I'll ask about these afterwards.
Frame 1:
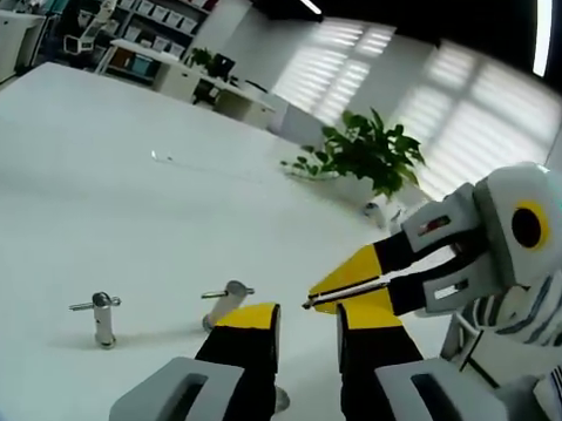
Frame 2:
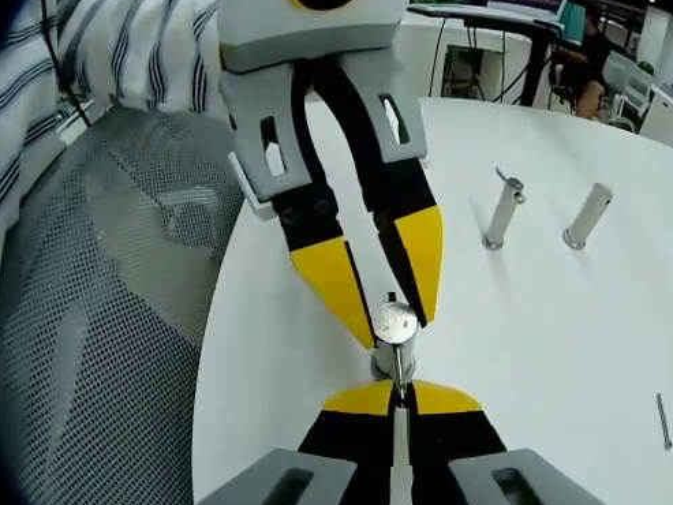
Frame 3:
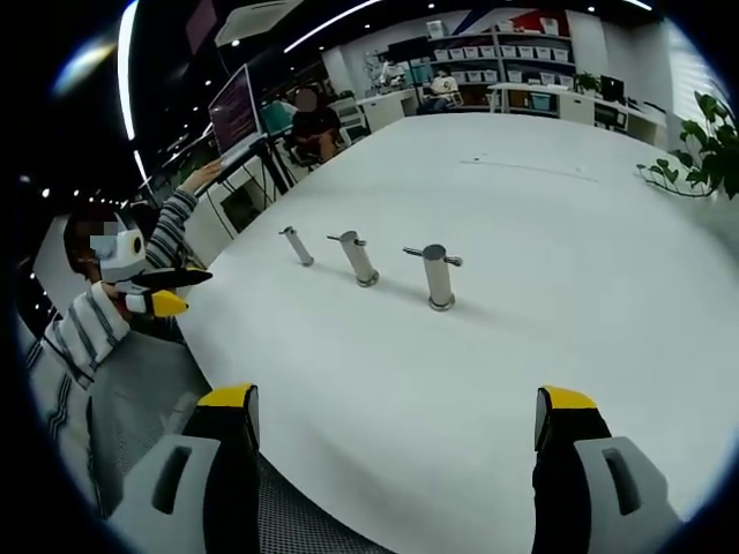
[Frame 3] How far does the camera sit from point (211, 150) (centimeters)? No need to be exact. 364
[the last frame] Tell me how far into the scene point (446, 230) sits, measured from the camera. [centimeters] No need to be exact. 31
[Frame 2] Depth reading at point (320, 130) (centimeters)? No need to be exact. 37
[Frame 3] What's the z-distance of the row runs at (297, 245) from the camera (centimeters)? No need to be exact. 32
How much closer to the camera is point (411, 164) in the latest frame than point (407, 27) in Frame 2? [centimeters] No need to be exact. 86
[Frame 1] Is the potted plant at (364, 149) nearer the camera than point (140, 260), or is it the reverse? point (140, 260)
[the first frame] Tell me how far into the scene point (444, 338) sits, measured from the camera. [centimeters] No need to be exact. 40
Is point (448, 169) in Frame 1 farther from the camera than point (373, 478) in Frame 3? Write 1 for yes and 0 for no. 1
